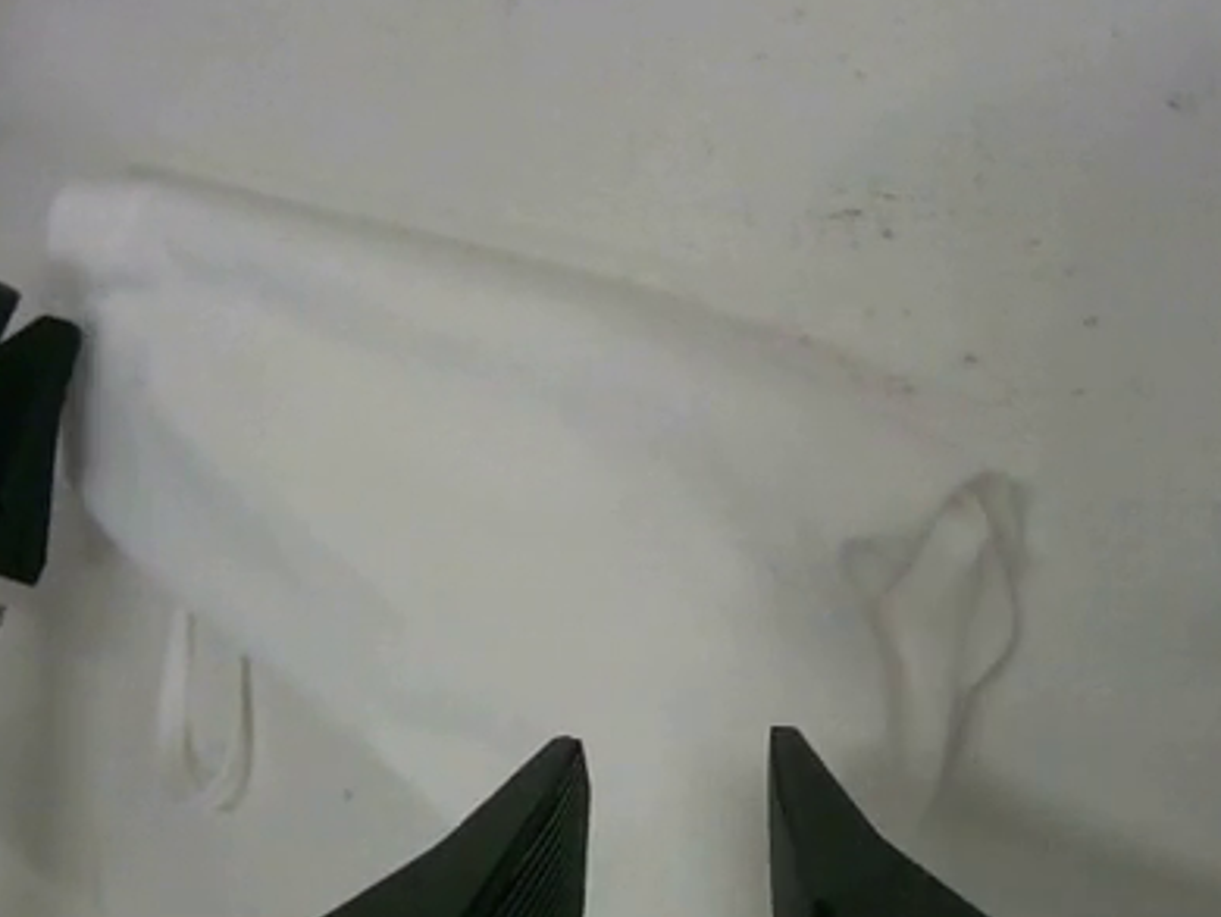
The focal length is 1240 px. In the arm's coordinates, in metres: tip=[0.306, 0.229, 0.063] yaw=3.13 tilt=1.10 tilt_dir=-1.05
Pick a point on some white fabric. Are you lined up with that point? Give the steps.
White fabric: pixel (386, 449)
Going straight down, the gripper lands at: (917, 727)
Offset right in the image ≈ -0.145 m
Offset up in the image ≈ 0.055 m
Image right, in the arm's axes = (cos(yaw), sin(yaw)) = (cos(3.13), sin(3.13)) = (-1.000, 0.012)
Image up, in the arm's axes = (-sin(yaw), cos(yaw)) = (-0.012, -1.000)
Move = offset right × image right + offset up × image up = -0.145 × (-1.000, 0.012) + 0.055 × (-0.012, -1.000) = (0.144, -0.057) m
Target = tip + move = (0.306, 0.229) + (0.144, -0.057) = (0.450, 0.172) m
Length of the move = √(0.144² + (-0.057)²) = 0.155 m
Lined up (within 0.02 m)? 0.155 ≥ 0.02, so no
